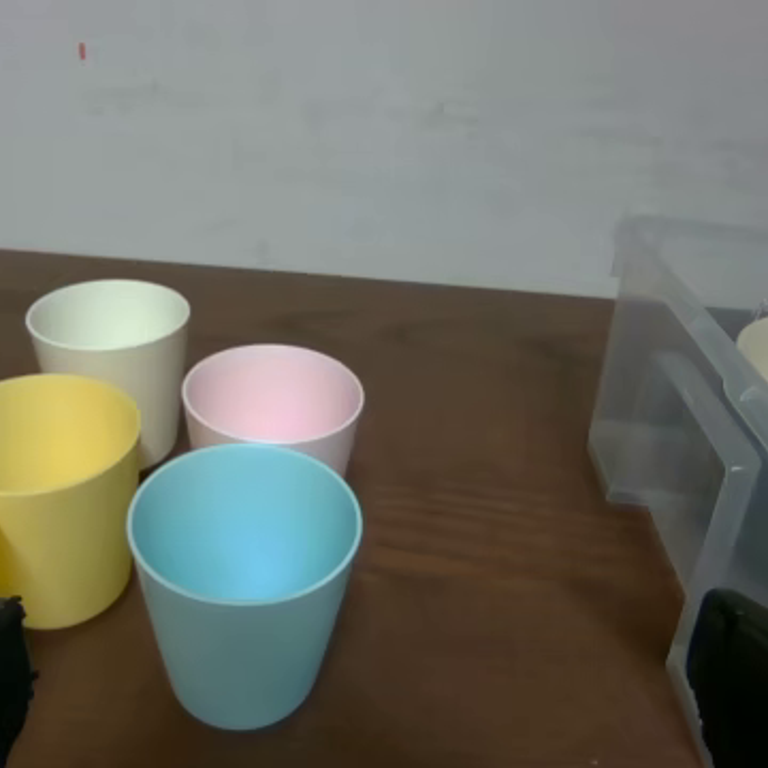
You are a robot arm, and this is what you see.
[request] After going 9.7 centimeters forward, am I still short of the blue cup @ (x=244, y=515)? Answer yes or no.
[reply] Yes.
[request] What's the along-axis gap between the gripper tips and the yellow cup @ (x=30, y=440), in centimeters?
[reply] Approximately 18.4 centimeters.
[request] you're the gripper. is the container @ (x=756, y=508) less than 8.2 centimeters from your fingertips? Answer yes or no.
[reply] No.
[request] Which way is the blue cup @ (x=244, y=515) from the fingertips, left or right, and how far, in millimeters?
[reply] 40 millimeters left.
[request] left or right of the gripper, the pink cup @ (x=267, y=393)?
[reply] Left.
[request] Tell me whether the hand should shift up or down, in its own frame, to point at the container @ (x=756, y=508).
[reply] Down.
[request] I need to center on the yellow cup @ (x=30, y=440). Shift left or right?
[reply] Left.
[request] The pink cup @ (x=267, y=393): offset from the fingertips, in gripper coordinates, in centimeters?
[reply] 3.8 centimeters left, 7.8 centimeters down, 22.8 centimeters forward.
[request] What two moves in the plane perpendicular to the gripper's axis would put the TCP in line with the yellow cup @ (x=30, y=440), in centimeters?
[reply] 13.5 centimeters left, 7.9 centimeters down.
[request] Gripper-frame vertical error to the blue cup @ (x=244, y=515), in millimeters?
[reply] 93 millimeters down.
